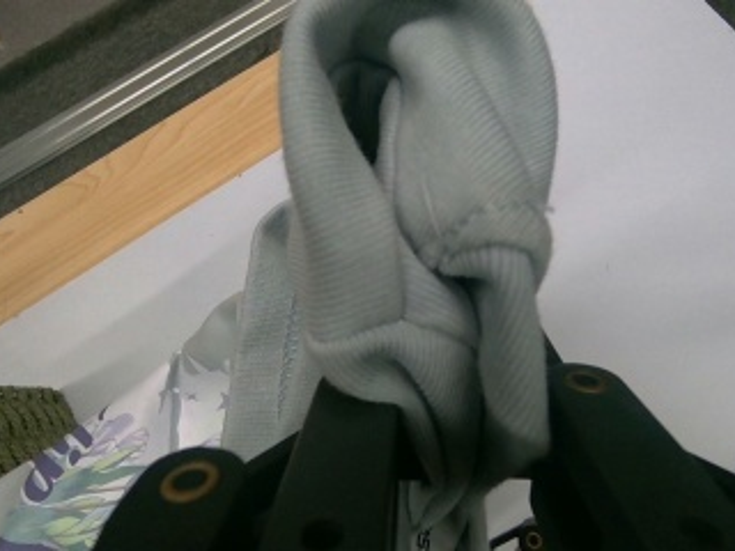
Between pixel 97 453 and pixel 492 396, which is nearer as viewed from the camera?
pixel 492 396

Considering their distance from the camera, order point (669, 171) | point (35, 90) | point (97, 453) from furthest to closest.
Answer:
point (35, 90) → point (669, 171) → point (97, 453)

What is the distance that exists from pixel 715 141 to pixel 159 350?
45.3 centimetres

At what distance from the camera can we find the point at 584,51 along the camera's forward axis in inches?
15.96

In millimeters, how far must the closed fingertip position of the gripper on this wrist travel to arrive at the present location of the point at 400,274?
43

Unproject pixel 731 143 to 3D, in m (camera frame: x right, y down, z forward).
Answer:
(0.284, -0.103, 0.373)

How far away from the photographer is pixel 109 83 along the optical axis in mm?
1192

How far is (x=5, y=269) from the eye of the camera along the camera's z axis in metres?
0.416

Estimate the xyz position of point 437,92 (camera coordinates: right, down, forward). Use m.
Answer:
(0.010, -0.026, 0.070)

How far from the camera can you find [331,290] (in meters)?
0.071

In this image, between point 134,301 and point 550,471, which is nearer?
point 550,471

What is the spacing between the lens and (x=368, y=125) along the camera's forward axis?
8.2 cm

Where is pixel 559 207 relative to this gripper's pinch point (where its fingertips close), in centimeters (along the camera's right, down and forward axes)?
(13.1, -5.8, 25.9)

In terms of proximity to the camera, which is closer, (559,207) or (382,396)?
(382,396)

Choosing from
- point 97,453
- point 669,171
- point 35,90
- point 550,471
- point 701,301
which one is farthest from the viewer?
point 35,90

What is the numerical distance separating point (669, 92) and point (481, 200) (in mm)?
418

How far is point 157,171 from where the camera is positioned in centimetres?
43.1

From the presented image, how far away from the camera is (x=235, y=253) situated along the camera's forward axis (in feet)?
1.261

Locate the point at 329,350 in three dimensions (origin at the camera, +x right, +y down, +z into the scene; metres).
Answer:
(-0.005, 0.011, 0.072)

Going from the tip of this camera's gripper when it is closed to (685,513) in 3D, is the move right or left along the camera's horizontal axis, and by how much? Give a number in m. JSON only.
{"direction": "right", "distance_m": 0.018}

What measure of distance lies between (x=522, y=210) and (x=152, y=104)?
1280 mm

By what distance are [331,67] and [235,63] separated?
4.055 feet

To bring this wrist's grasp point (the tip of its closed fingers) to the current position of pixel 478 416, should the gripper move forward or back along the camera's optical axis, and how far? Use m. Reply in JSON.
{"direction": "back", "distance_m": 0.035}

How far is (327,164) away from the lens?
6.8cm

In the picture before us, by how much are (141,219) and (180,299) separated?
8.9 centimetres

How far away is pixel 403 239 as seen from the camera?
0.073 m

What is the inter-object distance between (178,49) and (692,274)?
119.8 cm
